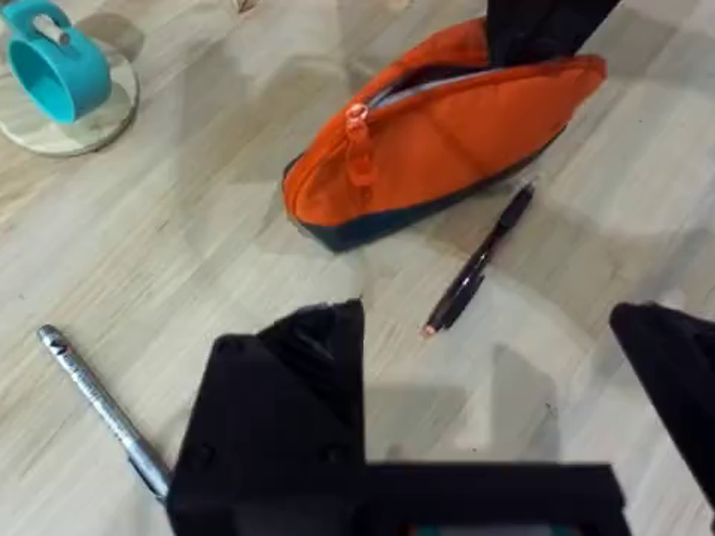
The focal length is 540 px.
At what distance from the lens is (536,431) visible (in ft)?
1.164

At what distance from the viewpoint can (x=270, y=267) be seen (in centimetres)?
37.9

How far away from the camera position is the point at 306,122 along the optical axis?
41.5 cm

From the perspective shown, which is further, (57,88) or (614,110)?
(614,110)

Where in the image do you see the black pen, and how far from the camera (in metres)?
(480, 267), 0.381 metres

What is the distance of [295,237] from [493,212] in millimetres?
147

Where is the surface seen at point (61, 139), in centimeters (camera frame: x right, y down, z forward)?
(-21.1, -9.2, 39.1)

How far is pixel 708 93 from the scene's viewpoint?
44.5 cm

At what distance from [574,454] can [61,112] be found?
15.85 inches

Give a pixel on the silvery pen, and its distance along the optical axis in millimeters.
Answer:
[102, 405], 338 millimeters

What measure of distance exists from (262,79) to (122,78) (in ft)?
0.337

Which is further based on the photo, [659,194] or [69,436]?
[659,194]

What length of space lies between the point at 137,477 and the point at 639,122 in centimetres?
44.7

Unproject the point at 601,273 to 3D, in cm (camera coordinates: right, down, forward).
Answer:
(17.7, 0.4, 39.1)

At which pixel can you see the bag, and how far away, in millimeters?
(444, 134), 333 millimeters

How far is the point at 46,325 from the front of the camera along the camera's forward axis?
0.353m

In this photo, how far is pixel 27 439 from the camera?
0.337m

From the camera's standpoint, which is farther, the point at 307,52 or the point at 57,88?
the point at 307,52

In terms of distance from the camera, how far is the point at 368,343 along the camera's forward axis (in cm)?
36.6

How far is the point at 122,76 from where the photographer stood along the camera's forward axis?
40.8 cm
